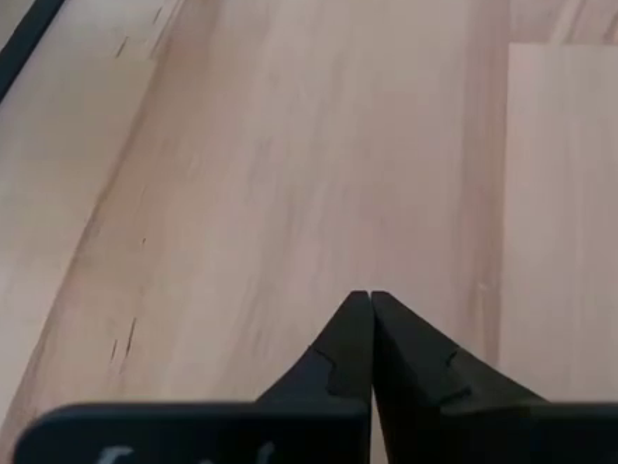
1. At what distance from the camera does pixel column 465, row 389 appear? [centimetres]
5.9 cm
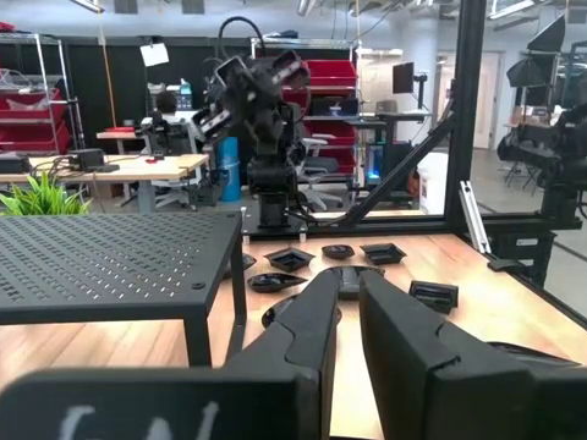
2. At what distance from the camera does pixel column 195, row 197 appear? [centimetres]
296.0 cm
